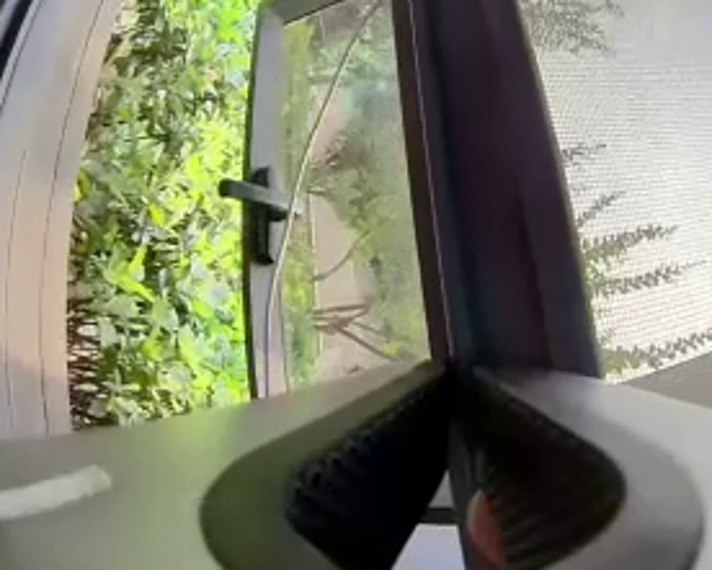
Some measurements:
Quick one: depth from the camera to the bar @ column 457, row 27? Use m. 0.107 m
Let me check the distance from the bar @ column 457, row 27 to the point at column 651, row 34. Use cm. 37.3 cm
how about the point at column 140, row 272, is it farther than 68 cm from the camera no
